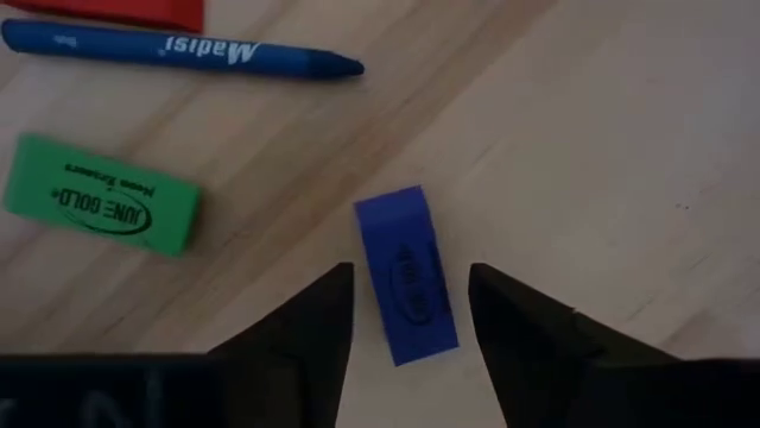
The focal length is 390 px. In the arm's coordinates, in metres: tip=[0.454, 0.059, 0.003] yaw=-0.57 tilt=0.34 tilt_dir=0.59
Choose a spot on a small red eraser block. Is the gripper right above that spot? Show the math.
Small red eraser block: at (170, 19)
Spot straight below the gripper: (417, 284)
Error right in the picture ≈ -0.064 m
Error up in the picture ≈ 0.071 m
Picture right, in the arm's axes = (cos(yaw), sin(yaw)) = (cos(-0.57), sin(-0.57)) = (0.842, -0.540)
Picture up, in the arm's axes = (-sin(yaw), cos(yaw)) = (0.540, 0.842)
Move = error right × picture right + error up × picture up = -0.064 × (0.842, -0.540) + 0.071 × (0.540, 0.842) = (-0.016, 0.094) m
New position = tip + move = (0.454, 0.059) + (-0.016, 0.094) = (0.438, 0.153) m
Length of the move = √((-0.016)² + 0.094²) = 0.095 m
Lined up (within 0.02 m)? 0.095 ≥ 0.02, so no
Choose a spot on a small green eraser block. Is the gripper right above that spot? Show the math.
Small green eraser block: at (73, 189)
Spot straight below the gripper: (417, 284)
Error right in the picture ≈ -0.090 m
Error up in the picture ≈ 0.028 m
Picture right, in the arm's axes = (cos(yaw), sin(yaw)) = (cos(-0.57), sin(-0.57)) = (0.842, -0.540)
Picture up, in the arm's axes = (-sin(yaw), cos(yaw)) = (0.540, 0.842)
Move = error right × picture right + error up × picture up = -0.090 × (0.842, -0.540) + 0.028 × (0.540, 0.842) = (-0.061, 0.072) m
New position = tip + move = (0.454, 0.059) + (-0.061, 0.072) = (0.393, 0.131) m
Length of the move = √((-0.061)² + 0.072²) = 0.094 m
Lined up (within 0.02 m)? 0.094 ≥ 0.02, so no
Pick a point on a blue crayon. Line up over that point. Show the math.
Blue crayon: at (149, 48)
Spot straight below the gripper: (417, 284)
Error right in the picture ≈ -0.070 m
Error up in the picture ≈ 0.063 m
Picture right, in the arm's axes = (cos(yaw), sin(yaw)) = (cos(-0.57), sin(-0.57)) = (0.842, -0.540)
Picture up, in the arm's axes = (-sin(yaw), cos(yaw)) = (0.540, 0.842)
Move = error right × picture right + error up × picture up = -0.070 × (0.842, -0.540) + 0.063 × (0.540, 0.842) = (-0.025, 0.091) m
New position = tip + move = (0.454, 0.059) + (-0.025, 0.091) = (0.429, 0.150) m
Length of the move = √((-0.025)² + 0.091²) = 0.094 m
Lined up already (within 0.02 m)? 0.094 ≥ 0.02, so no
